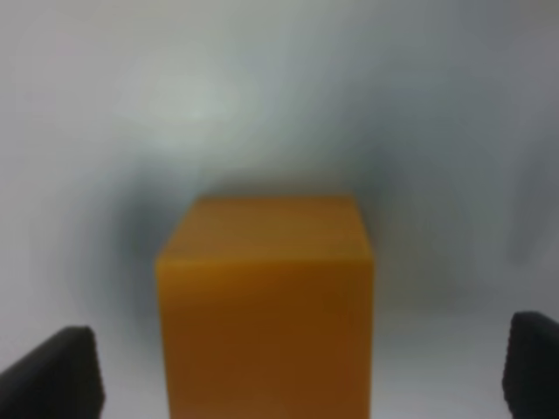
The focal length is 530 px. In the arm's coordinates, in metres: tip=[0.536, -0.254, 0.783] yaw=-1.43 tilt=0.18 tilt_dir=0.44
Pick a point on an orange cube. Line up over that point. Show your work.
Orange cube: at (266, 289)
Where the gripper would land: (292, 342)
Error right in the image ≈ -0.006 m
Error up in the image ≈ 0.015 m
Image right, in the arm's axes = (cos(yaw), sin(yaw)) = (cos(-1.43), sin(-1.43)) = (0.140, -0.990)
Image up, in the arm's axes = (-sin(yaw), cos(yaw)) = (0.990, 0.140)
Move = error right × image right + error up × image up = -0.006 × (0.140, -0.990) + 0.015 × (0.990, 0.140) = (0.014, 0.008) m
New position = tip + move = (0.536, -0.254) + (0.014, 0.008) = (0.550, -0.246) m
Length of the move = √(0.014² + 0.008²) = 0.016 m
Already lined up (within 0.02 m)? 0.016 < 0.02, so yes
